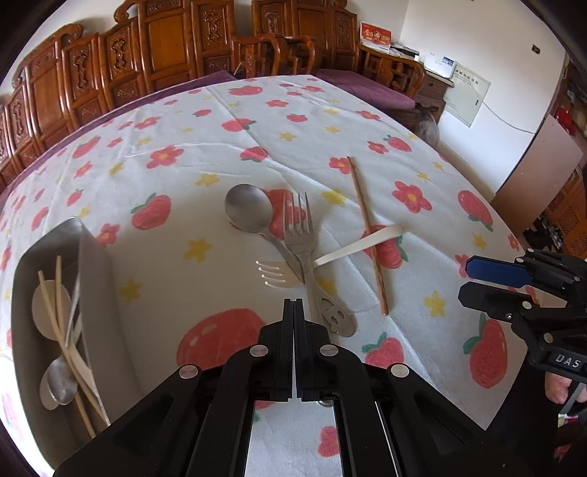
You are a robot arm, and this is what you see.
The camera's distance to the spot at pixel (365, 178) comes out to 25.9 centimetres.
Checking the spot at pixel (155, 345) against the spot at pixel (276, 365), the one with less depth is the spot at pixel (276, 365).
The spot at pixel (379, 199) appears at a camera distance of 24.1 centimetres.
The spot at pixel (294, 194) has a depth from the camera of 23.0 centimetres.
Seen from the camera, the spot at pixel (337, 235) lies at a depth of 20.7 centimetres.
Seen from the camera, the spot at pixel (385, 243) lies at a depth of 20.7 centimetres.
